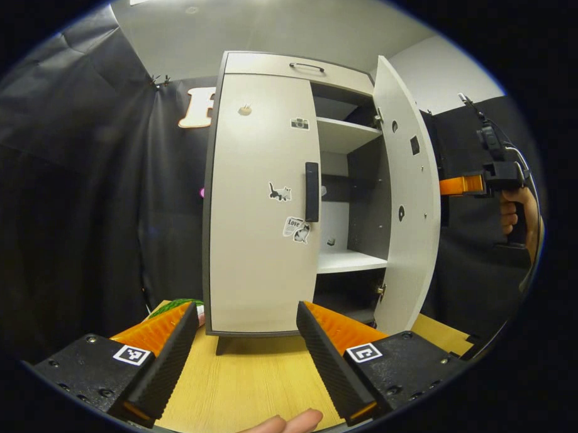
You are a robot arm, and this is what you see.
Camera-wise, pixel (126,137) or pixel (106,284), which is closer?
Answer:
Pixel (106,284)
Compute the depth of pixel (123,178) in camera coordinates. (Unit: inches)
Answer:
Around 22.8 inches
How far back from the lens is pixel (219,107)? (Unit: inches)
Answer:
Around 15.9 inches
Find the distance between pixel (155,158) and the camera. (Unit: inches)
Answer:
Around 28.8 inches
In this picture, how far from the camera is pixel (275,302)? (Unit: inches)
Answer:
Around 17.7 inches
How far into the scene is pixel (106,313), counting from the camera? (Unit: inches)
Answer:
Around 16.5 inches
